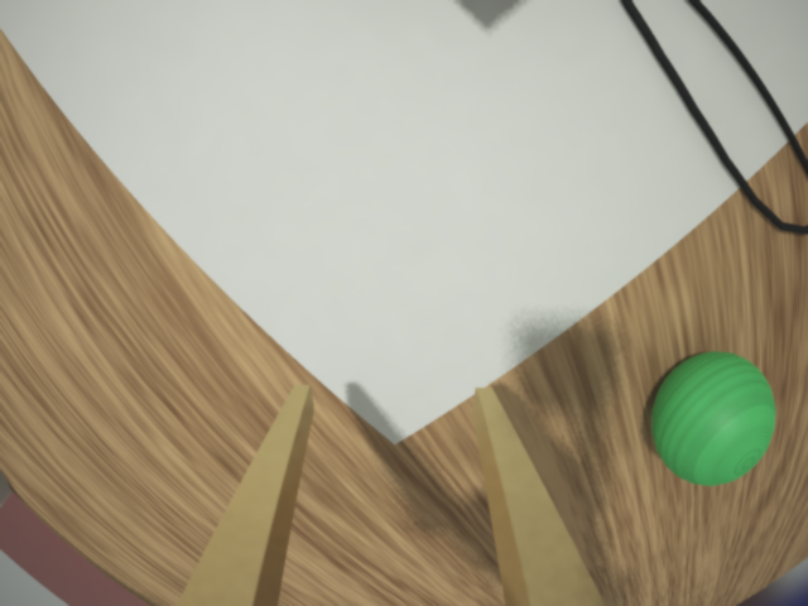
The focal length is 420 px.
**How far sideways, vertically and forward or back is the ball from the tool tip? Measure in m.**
right by 0.114 m, down by 0.003 m, back by 0.019 m

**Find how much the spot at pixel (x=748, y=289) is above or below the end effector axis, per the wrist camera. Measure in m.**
up by 0.026 m

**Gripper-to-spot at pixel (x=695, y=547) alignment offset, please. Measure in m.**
right by 0.233 m, down by 0.192 m

